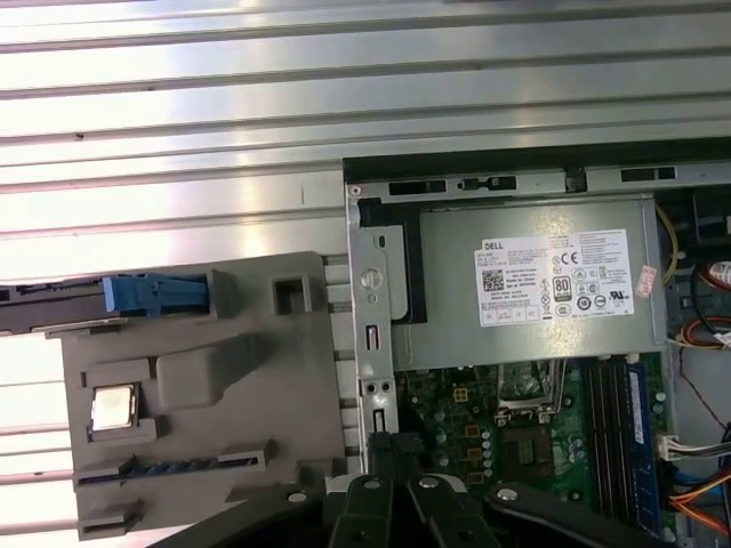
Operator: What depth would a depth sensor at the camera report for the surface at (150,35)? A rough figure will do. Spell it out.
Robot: Thirty-nine centimetres.
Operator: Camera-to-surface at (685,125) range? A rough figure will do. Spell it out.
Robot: Forty centimetres.
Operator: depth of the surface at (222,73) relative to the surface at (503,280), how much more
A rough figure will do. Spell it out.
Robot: Sixteen centimetres.
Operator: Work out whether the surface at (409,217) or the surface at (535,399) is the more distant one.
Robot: The surface at (535,399).
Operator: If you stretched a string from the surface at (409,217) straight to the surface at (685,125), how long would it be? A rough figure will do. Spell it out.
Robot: Thirty-four centimetres.
